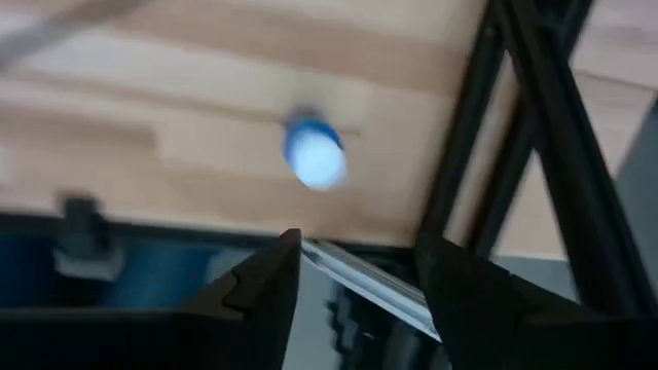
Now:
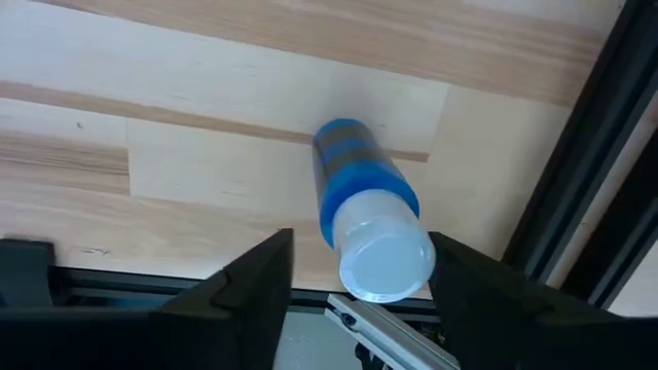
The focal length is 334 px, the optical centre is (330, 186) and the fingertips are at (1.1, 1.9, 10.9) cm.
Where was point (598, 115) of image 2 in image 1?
[468, 102]
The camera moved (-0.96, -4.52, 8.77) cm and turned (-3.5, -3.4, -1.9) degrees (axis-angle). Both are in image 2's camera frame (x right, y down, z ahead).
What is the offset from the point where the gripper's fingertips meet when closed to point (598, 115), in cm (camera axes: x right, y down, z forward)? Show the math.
Match in image 1: (468, 102)
Lens distortion: small
Without the rotation = (468, 102) rotated by (3.5, 3.4, 1.9) degrees = (498, 82)
Shift in x = 498 - 598 = -100 px
Pixels from centre = 498 - 330 = 168 px
Depth = (focal length * move right - pixels from centre * move ahead) / shift = (334 * (-0.96) - 168 * 8.77) / (-100) = (-320.64 - 1473.36) / (-100) = -1794 / (-100) = 17.9 cm
Right of the camera ≈ 14.6 cm
Down from the camera ≈ -3.9 cm
Offset = (right, down, depth) - fingertips = (14.6, -3.9, 17.9) - (1.1, 1.9, 10.9) = (13.5, -5.8, 7.0) cm
Is that point where the fingertips would close? no
